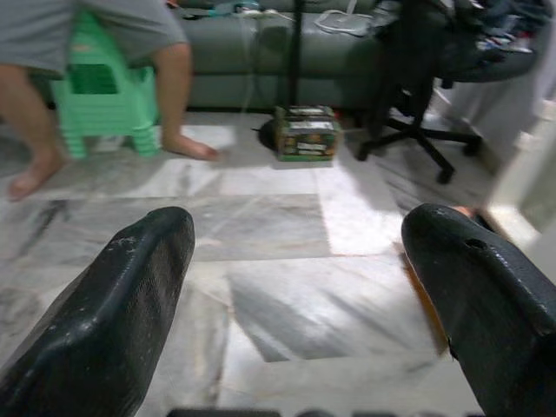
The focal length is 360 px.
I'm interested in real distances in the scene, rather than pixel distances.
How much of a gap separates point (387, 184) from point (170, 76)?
84.6 centimetres

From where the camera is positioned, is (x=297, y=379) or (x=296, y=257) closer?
(x=297, y=379)

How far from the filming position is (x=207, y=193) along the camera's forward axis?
1.227 meters

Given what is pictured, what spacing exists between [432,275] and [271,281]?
898 mm

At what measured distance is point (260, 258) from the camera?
1.022m

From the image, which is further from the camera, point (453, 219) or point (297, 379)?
point (297, 379)

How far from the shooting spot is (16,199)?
3.761 feet

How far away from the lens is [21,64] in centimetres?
96.8

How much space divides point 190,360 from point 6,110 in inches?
35.37

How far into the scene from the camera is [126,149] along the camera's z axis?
54.88 inches

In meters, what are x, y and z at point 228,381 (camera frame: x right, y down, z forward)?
(-0.115, 0.382, 0.770)

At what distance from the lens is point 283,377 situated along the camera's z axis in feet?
2.566

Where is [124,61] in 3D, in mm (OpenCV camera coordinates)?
(-511, -478, 1146)

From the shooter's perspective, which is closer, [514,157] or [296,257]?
[514,157]

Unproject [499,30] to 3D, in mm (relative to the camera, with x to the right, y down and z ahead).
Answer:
(699, -564, 1122)

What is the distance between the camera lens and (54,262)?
3.178ft

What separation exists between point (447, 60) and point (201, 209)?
884 millimetres

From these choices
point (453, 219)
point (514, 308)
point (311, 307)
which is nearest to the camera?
point (514, 308)

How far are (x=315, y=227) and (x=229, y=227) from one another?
0.894 feet

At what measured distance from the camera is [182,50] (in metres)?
1.082

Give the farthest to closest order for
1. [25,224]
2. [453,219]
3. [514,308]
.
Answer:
[25,224]
[453,219]
[514,308]

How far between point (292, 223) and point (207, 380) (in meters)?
0.527

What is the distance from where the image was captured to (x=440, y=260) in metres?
0.083
